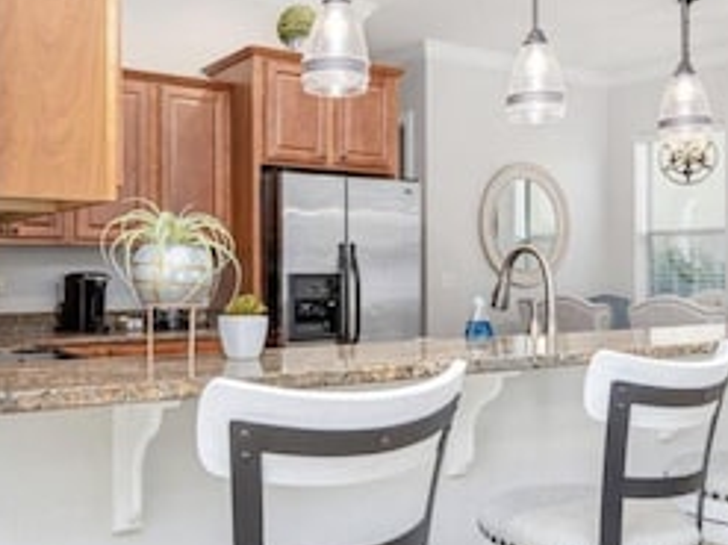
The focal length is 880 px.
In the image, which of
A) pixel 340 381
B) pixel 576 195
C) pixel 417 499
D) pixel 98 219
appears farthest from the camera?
pixel 576 195

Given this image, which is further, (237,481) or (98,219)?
(98,219)

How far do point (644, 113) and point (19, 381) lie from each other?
22.8 feet

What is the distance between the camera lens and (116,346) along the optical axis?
14.0ft

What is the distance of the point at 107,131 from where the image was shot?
1635 mm

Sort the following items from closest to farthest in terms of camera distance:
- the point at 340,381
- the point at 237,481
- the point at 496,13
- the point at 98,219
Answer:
1. the point at 237,481
2. the point at 340,381
3. the point at 98,219
4. the point at 496,13

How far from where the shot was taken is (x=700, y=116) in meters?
3.07

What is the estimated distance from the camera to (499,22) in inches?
244

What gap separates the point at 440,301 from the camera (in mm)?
6649

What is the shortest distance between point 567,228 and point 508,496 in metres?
5.71

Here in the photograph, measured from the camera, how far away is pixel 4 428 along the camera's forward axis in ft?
4.89

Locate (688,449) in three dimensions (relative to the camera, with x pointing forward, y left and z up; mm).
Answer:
(2510, -915, -501)

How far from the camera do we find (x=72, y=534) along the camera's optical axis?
1.57 metres

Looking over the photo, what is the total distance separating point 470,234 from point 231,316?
5.13 m

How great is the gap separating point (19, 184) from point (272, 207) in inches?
134

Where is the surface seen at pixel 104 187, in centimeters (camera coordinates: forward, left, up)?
(164, 49, 16)

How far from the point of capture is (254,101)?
16.2 ft

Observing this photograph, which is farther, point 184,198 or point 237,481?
point 184,198

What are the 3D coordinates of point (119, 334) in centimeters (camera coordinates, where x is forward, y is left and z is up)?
(465, 130, -33)

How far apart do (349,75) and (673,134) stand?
1.44 metres

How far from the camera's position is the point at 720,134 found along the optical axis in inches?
277

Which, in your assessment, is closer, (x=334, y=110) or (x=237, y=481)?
(x=237, y=481)

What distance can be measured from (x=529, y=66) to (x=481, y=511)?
1.38 m
